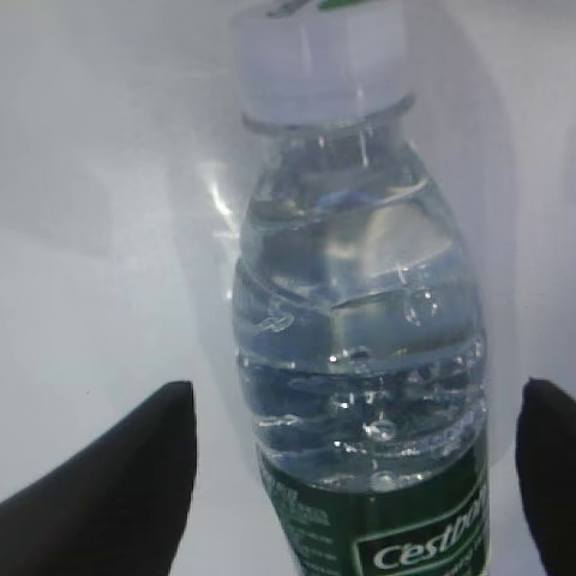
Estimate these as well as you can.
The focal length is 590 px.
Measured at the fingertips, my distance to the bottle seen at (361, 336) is 0.8 in.
